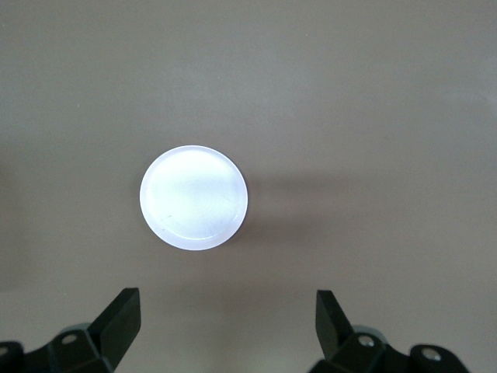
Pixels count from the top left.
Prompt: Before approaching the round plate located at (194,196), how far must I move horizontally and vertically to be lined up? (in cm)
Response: 8 centimetres to the left, then 0 centimetres up

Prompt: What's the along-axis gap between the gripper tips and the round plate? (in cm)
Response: 37 centimetres

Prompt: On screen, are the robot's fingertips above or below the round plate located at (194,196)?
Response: below

